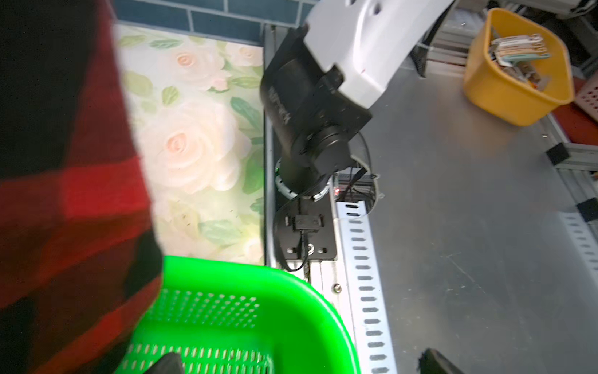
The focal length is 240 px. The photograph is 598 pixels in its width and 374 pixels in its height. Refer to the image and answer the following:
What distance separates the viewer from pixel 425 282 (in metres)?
0.29

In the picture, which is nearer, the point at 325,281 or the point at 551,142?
the point at 325,281

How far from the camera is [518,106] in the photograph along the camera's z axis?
448mm

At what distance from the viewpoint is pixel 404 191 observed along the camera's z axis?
0.35 metres

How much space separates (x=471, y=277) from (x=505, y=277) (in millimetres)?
54

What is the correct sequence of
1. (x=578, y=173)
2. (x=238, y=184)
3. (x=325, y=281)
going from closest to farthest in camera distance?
(x=325, y=281)
(x=238, y=184)
(x=578, y=173)

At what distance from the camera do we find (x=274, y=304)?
6.67 inches

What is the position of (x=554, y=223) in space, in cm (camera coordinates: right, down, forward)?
(40.6, 5.5, 38.1)

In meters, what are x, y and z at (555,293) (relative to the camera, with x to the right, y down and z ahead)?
(0.349, 0.136, 0.317)

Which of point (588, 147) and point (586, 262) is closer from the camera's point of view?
point (586, 262)

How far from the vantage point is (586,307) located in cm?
31.7

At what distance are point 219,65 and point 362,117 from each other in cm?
29.5

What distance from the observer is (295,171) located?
10.72 inches

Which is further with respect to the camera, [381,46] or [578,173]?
[578,173]

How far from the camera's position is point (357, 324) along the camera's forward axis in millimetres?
248

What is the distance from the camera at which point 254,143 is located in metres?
0.34

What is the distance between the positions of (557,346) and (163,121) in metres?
0.56

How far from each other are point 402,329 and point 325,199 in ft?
0.54

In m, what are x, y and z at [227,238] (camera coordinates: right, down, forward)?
(-0.080, 0.055, 0.266)

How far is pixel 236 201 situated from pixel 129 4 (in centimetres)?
39.4

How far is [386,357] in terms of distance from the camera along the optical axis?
0.780ft

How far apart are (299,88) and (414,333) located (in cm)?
26.2

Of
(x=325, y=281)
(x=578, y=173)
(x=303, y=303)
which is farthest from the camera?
(x=578, y=173)
